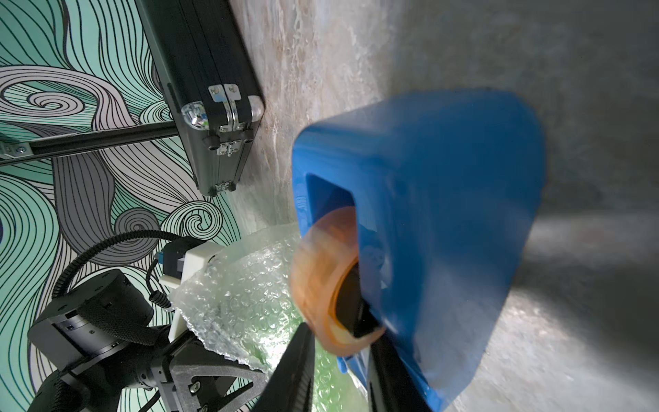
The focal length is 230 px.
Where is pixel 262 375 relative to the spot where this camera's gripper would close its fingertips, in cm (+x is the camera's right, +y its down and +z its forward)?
(-6.1, 8.2, 9.7)

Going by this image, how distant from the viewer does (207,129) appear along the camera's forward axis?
186mm

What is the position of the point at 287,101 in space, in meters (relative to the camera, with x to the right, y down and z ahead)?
(-0.033, -0.068, 0.165)

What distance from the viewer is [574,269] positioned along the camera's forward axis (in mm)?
63

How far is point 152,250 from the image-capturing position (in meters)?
0.604

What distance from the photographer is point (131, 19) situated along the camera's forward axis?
1.116 ft

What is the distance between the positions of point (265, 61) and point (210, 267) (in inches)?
6.26

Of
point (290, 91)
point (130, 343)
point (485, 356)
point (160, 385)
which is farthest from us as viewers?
point (130, 343)

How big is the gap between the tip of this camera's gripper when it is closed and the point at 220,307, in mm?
120

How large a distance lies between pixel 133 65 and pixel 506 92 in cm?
58.6

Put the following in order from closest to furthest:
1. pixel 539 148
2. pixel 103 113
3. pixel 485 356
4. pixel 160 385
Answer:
1. pixel 539 148
2. pixel 485 356
3. pixel 160 385
4. pixel 103 113

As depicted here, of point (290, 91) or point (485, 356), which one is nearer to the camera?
point (485, 356)

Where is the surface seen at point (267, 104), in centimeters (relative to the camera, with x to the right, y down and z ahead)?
(-5.6, -7.8, 19.4)

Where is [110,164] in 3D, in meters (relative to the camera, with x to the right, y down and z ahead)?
(-0.580, -0.094, 0.597)

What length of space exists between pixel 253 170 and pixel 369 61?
0.227 m

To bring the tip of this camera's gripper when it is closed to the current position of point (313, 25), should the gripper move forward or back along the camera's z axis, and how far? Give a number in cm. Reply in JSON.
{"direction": "forward", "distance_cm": 2.5}

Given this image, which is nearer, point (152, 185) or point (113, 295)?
point (113, 295)

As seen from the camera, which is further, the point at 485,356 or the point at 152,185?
the point at 152,185

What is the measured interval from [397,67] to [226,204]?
720 mm

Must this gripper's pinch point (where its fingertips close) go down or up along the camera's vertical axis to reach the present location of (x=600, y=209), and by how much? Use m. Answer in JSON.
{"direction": "up", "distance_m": 0.049}

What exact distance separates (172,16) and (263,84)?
0.256 feet

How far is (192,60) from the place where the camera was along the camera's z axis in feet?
0.584

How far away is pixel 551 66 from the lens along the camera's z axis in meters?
0.055

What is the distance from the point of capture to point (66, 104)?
45.8 centimetres

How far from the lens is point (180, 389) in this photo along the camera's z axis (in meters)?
0.193

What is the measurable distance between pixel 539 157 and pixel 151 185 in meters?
0.802

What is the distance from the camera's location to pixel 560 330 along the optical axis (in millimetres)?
70
